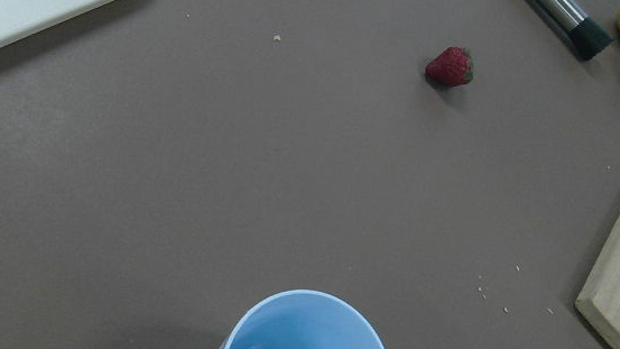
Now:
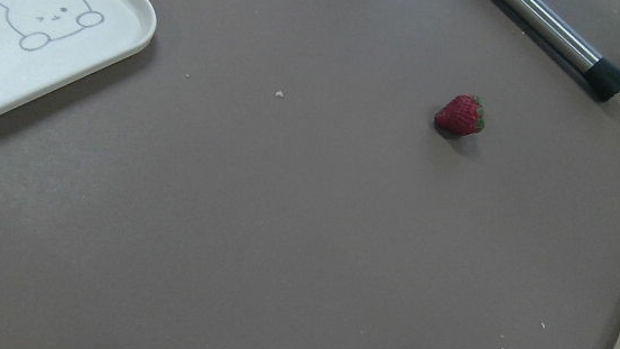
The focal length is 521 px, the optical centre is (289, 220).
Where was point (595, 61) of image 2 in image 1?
[581, 20]
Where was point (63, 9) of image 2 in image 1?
out of view
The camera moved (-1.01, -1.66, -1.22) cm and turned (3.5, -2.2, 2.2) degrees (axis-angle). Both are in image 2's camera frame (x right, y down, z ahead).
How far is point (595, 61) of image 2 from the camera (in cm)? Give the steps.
In image 1: (581, 20)
Lens distortion: small
With the camera's turn undone = (581, 20) rotated by (-3.5, 2.2, -2.2) degrees = (594, 40)
Shift in y = 40 - 61 = -21 px
Pixels from centre = 40 - 220 = -180 px
Depth = (focal length * move down - pixels from centre * move ahead) / shift = (521 * (-1.66) - (-180) * (-1.22)) / (-21) = (-864.86 - 219.6) / (-21) = -1084.46 / (-21) = 51.6 cm
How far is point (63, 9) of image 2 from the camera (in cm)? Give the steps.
In image 1: out of view, so can't triangulate
Depth ~ 36.5 cm
